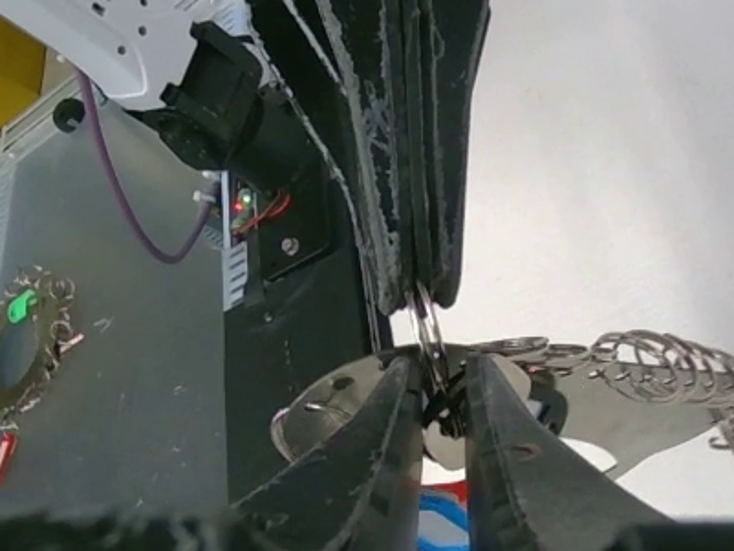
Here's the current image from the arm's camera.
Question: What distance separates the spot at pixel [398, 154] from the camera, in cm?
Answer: 13.4cm

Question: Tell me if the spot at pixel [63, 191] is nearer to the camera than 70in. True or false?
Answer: true

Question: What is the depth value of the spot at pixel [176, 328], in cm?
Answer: 67.3cm

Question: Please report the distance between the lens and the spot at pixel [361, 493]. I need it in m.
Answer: 0.084m

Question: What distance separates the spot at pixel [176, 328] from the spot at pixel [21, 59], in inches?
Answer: 99.4in

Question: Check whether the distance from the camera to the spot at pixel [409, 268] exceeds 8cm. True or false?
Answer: true

